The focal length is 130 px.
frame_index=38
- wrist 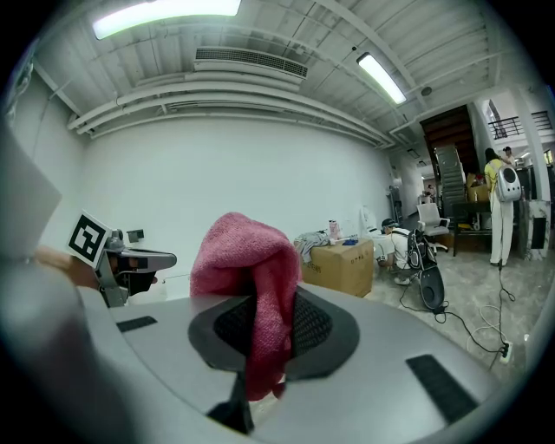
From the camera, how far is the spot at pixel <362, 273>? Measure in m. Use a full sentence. The distance from the camera to the spot at pixel <362, 273> comes out to 1.16 meters.
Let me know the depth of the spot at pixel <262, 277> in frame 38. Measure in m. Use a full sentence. The spot at pixel <262, 277> in frame 38 is at a depth of 0.09 meters.
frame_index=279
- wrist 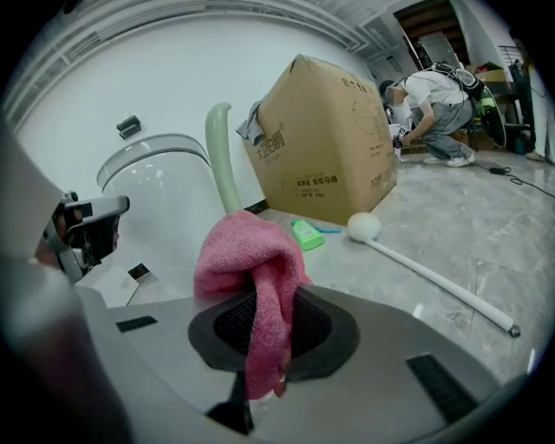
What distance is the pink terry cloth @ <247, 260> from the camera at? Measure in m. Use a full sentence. The distance between the lens and the pink terry cloth @ <247, 260> is 0.08 meters.
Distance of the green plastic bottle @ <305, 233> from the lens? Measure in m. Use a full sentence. Looking through the camera, the green plastic bottle @ <305, 233> is about 0.48 meters away.
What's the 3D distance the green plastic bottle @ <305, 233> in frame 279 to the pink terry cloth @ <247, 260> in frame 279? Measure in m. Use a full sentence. distance from the green plastic bottle @ <305, 233> in frame 279 to the pink terry cloth @ <247, 260> in frame 279 is roughly 0.41 meters
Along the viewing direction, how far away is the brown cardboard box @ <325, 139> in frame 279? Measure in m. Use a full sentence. From the lens, the brown cardboard box @ <325, 139> in frame 279 is about 0.39 meters away.
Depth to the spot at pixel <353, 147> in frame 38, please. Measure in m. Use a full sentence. From where the picture was taken, the spot at pixel <353, 147> in frame 38 is about 2.52 meters away.
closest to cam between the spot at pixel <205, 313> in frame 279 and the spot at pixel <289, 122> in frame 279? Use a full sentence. Between the spot at pixel <205, 313> in frame 279 and the spot at pixel <289, 122> in frame 279, the lens is nearest to the spot at pixel <205, 313> in frame 279.
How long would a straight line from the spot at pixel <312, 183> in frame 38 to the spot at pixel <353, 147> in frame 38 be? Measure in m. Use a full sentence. The segment joining the spot at pixel <312, 183> in frame 38 and the spot at pixel <353, 147> in frame 38 has a length of 1.62 meters.
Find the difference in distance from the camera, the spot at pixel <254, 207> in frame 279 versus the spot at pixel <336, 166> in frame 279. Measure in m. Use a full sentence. The camera's distance to the spot at pixel <254, 207> in frame 279 is greater than its distance to the spot at pixel <336, 166> in frame 279 by 0.69 meters.
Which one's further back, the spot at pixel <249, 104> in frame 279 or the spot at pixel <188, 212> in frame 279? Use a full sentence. For the spot at pixel <249, 104> in frame 279 versus the spot at pixel <188, 212> in frame 279, the deeper object is the spot at pixel <249, 104> in frame 279.
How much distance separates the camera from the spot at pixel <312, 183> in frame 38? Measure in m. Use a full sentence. From the look of it, the spot at pixel <312, 183> in frame 38 is 1.99 meters from the camera.
